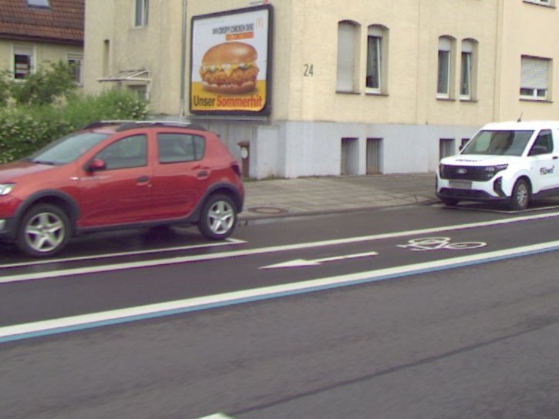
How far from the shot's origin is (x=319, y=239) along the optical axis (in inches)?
435

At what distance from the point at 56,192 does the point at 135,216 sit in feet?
3.87

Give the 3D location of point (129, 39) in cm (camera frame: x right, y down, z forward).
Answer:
(-472, -515, 2369)

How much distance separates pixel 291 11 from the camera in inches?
737

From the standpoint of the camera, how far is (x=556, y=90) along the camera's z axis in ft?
87.0

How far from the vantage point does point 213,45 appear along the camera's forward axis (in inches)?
834

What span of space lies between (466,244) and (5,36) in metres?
28.7

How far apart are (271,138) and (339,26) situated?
3.53 metres

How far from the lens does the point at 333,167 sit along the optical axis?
2000cm

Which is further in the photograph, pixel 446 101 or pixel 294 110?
pixel 446 101

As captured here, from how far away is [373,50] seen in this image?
2136 centimetres

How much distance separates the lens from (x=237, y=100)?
2041 centimetres

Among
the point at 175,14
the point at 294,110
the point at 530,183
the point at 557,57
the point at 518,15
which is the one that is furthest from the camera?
the point at 557,57

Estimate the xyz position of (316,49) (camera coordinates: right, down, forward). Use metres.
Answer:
(0.96, -3.95, 19.36)

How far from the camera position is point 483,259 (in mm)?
9336

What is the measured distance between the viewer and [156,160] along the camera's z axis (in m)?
10.1

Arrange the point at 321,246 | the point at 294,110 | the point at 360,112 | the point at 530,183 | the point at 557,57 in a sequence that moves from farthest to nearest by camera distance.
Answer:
the point at 557,57
the point at 360,112
the point at 294,110
the point at 530,183
the point at 321,246

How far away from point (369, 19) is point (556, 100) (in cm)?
951

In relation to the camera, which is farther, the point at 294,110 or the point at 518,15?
the point at 518,15

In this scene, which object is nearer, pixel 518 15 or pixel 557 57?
pixel 518 15

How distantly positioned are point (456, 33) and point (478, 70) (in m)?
1.59

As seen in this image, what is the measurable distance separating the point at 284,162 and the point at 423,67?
566 centimetres

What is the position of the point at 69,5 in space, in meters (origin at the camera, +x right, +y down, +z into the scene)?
(-10.38, -9.67, 36.72)
